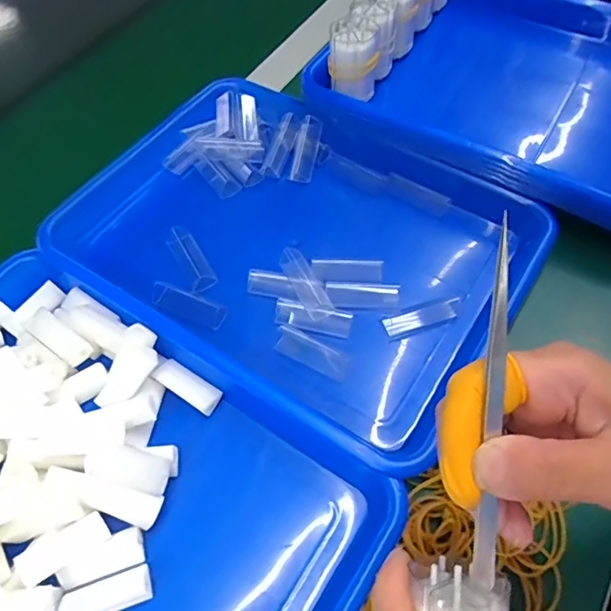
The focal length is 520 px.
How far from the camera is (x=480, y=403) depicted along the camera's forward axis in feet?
0.62

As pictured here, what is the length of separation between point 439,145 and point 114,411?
0.32 metres

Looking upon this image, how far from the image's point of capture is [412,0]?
18.62 inches

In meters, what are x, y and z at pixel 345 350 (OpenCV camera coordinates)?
(0.028, 0.031, 0.359)

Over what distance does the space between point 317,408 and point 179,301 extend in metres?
0.13

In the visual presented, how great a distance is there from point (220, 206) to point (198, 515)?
0.802ft

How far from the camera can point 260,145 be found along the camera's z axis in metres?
0.44

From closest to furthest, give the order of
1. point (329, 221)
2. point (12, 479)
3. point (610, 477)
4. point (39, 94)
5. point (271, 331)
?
point (610, 477), point (12, 479), point (271, 331), point (329, 221), point (39, 94)

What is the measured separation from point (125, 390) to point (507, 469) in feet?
0.79

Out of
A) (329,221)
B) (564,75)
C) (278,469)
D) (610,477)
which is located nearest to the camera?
(610,477)

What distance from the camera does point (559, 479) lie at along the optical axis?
0.17 meters

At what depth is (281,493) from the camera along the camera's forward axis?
317 mm

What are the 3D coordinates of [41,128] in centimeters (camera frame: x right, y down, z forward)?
(-87.9, -58.8, 172.2)

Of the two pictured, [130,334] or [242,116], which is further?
[242,116]

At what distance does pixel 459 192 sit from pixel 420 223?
0.129ft

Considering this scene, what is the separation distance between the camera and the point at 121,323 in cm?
35.6

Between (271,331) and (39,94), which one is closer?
(271,331)

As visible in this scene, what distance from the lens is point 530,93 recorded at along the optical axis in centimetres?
49.3

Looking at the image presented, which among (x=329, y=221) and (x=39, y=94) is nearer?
(x=329, y=221)

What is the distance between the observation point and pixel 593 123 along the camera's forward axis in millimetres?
457

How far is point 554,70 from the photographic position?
502mm

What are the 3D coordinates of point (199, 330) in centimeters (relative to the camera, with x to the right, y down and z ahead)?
(-7.6, 1.8, 36.8)

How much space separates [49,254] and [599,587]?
416mm
